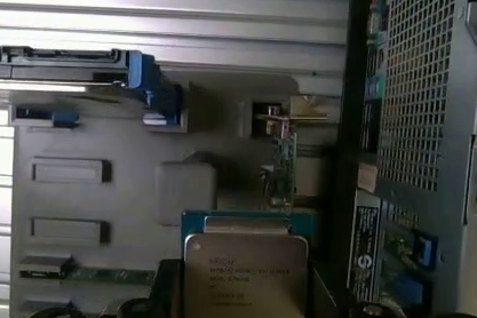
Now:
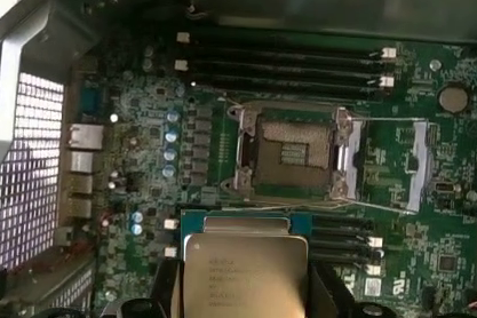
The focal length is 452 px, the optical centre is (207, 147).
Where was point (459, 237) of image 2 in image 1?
out of view
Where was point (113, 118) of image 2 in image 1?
hidden
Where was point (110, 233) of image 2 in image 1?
hidden
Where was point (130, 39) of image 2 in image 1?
out of view
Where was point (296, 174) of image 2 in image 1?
out of view
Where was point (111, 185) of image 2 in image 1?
hidden
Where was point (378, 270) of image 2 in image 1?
out of view
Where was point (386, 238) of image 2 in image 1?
out of view
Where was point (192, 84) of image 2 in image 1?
out of view
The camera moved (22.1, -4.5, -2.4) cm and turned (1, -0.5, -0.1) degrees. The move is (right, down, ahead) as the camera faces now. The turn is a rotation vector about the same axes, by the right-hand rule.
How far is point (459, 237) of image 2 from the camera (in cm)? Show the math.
Same point in image 1: out of view, so can't triangulate
Depth ≈ 34.0 cm
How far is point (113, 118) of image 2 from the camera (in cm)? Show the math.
Same point in image 1: hidden, so can't triangulate
Depth ≈ 33.9 cm
